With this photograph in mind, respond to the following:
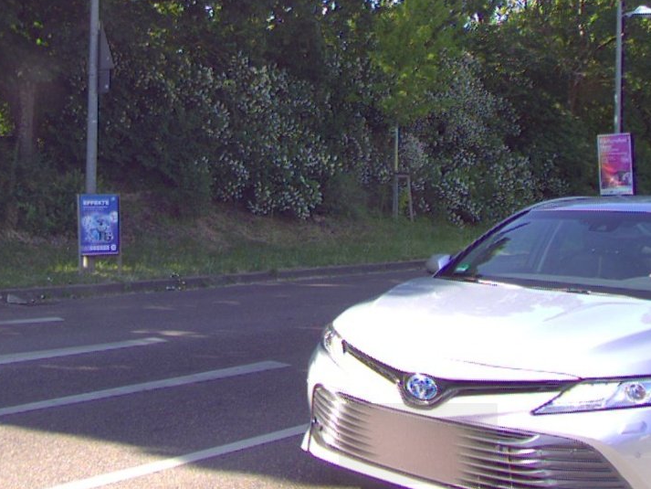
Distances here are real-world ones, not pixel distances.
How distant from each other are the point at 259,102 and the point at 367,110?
5806mm

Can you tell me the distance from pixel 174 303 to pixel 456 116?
697 inches

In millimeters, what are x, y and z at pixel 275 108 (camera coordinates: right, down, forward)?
(-1187, -3075, 21600)

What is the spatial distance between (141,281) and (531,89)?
2172 centimetres

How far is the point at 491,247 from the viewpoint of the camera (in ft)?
19.1

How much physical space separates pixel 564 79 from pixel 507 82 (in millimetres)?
2885

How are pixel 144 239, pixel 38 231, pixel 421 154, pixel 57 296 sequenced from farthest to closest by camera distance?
pixel 421 154 > pixel 144 239 > pixel 38 231 > pixel 57 296

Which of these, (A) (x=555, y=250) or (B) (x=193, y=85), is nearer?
(A) (x=555, y=250)

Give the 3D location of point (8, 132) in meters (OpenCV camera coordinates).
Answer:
(-6.81, -2.30, 18.75)

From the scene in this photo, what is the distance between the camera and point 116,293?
12171 millimetres

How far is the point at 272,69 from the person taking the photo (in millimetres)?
24058

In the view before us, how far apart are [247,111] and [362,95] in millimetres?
6056

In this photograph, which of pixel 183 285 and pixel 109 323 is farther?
pixel 183 285

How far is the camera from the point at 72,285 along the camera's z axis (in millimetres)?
12039

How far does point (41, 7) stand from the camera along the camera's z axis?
55.4 ft

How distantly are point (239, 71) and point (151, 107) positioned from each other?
3737mm

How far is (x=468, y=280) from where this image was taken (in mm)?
5236

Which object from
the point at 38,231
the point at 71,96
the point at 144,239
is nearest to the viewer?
the point at 38,231

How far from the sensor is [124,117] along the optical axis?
18671 millimetres

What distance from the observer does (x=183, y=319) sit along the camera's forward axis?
32.9ft

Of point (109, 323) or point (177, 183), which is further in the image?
point (177, 183)

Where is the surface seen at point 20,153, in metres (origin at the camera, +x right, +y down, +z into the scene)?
(-5.50, -1.57, 15.82)

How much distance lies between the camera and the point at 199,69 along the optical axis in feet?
67.7
